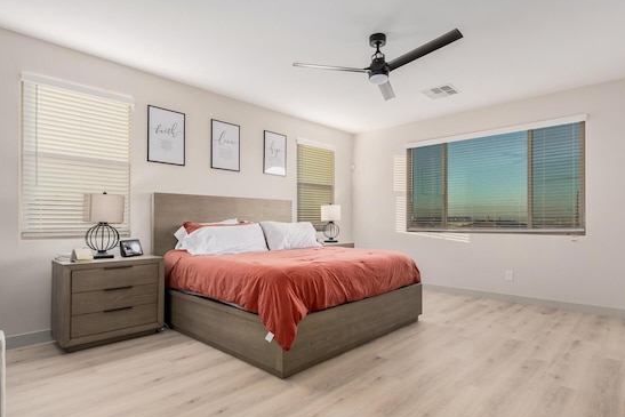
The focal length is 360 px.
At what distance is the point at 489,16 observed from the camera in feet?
8.63

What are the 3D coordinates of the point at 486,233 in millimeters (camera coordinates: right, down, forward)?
(2310, 336, 4698)

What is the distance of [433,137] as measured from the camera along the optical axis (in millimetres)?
5249

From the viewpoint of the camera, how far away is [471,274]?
15.7 ft

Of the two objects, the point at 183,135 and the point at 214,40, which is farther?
the point at 183,135

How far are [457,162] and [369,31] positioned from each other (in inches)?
111

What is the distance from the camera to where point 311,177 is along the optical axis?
560 cm

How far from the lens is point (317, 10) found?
264cm

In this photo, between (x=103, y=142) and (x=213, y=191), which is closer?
(x=103, y=142)

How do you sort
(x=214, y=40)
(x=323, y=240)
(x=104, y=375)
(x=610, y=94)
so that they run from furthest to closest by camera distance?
1. (x=323, y=240)
2. (x=610, y=94)
3. (x=214, y=40)
4. (x=104, y=375)

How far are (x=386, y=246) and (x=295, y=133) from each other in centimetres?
227

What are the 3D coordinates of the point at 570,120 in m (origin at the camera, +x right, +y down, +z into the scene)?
(2.95, -1.00, 4.03)

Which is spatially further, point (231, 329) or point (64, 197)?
point (64, 197)

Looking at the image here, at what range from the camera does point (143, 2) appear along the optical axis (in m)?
2.58

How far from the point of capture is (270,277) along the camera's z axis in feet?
8.05

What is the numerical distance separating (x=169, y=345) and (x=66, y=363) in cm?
68

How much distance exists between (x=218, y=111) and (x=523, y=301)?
437cm

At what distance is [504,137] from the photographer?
15.2 feet

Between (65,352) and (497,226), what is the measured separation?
4.81 meters

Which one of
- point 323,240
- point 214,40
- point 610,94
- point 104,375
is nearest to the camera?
point 104,375

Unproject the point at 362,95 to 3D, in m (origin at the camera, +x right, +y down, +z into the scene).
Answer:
(0.61, -1.35, 4.33)

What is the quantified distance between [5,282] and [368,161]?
15.7 ft

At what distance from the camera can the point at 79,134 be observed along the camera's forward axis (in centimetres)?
340
